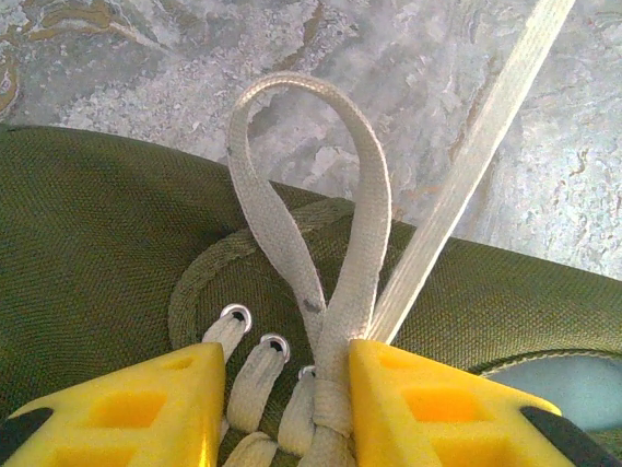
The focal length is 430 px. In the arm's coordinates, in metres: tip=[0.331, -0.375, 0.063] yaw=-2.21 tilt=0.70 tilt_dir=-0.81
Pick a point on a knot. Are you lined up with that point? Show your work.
Knot: pixel (332, 408)
Going straight down, the gripper lands at: (282, 365)
Error right in the picture ≈ 0.008 m
Error up in the picture ≈ -0.008 m
Picture right, in the arm's axes = (cos(yaw), sin(yaw)) = (cos(-2.21), sin(-2.21)) = (-0.597, -0.803)
Picture up, in the arm's axes = (-sin(yaw), cos(yaw)) = (0.803, -0.597)
Move = error right × picture right + error up × picture up = 0.008 × (-0.597, -0.803) + (-0.008) × (0.803, -0.597) = (-0.011, -0.002) m
Goal = tip + move = (0.331, -0.375) + (-0.011, -0.002) = (0.320, -0.377) m
Distance to move = √((-0.011)² + (-0.002)²) = 0.011 m
Lined up (within 0.02 m)? 0.011 < 0.02, so yes
